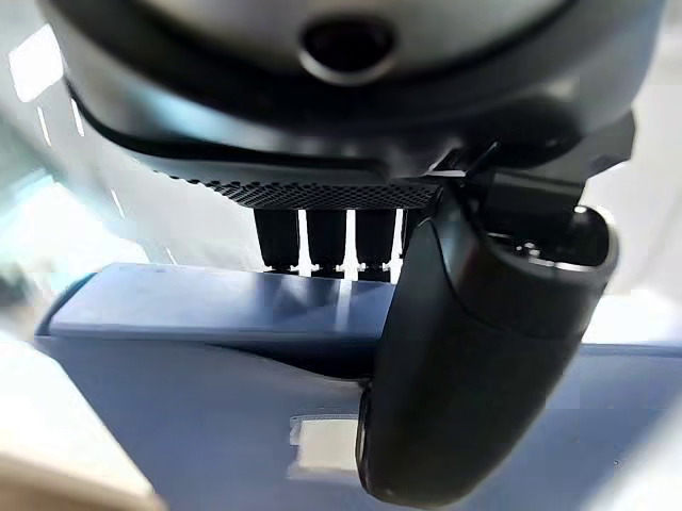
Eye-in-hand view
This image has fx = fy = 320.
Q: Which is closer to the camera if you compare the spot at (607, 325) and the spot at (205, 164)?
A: spot at (205, 164)
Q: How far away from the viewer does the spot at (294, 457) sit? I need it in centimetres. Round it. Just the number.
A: 12
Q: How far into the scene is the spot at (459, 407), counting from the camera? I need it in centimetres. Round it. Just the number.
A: 7
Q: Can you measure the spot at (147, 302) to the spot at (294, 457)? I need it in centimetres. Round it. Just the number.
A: 7
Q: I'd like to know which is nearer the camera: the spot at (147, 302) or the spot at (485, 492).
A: spot at (147, 302)
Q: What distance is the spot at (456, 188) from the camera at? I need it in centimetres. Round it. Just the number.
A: 7
